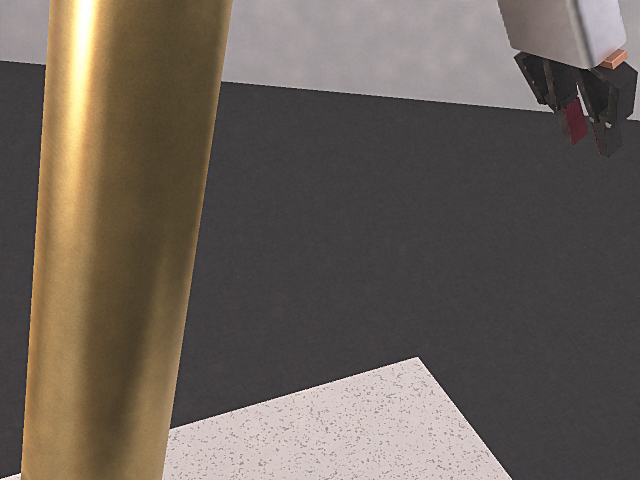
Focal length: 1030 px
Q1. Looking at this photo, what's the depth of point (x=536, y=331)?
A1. 2.42 meters

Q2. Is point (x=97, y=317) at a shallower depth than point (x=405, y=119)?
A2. Yes

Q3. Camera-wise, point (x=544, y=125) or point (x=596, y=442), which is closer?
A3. Point (x=596, y=442)

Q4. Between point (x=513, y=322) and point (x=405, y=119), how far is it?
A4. 0.98 meters

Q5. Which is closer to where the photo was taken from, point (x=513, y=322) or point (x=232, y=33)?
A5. Point (x=513, y=322)

